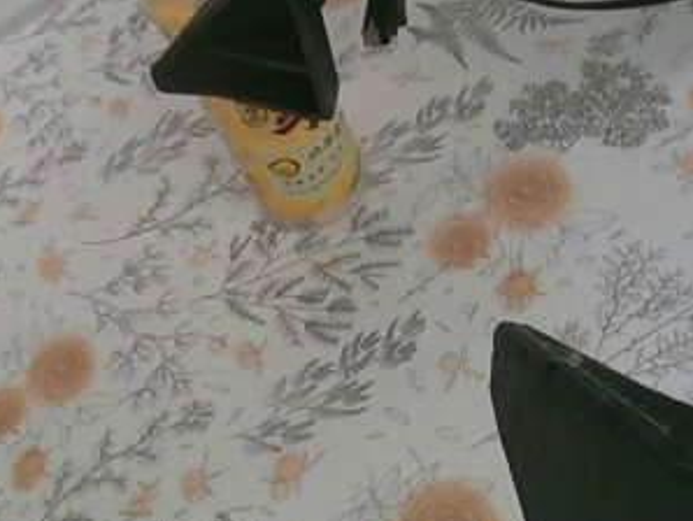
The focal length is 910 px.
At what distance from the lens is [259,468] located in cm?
43.6

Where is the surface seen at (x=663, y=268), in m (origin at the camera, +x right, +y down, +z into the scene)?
(0.143, 0.003, 0.442)

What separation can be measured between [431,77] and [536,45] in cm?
5.8

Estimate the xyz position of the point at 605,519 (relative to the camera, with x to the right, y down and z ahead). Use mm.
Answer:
(29, 30, 112)

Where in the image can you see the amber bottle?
(270,129)

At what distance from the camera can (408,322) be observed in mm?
455

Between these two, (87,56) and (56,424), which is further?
(87,56)

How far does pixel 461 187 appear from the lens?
1.591 ft

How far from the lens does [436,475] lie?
0.418m

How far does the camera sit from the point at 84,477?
1.484 ft

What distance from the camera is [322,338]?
18.15 inches

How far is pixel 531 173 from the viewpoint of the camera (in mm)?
480

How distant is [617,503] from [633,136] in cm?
39.5

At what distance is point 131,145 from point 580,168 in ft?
0.853

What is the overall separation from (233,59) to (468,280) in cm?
17.7

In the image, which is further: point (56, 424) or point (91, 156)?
point (91, 156)

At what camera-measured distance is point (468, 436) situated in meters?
0.424

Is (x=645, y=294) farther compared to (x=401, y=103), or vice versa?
(x=401, y=103)
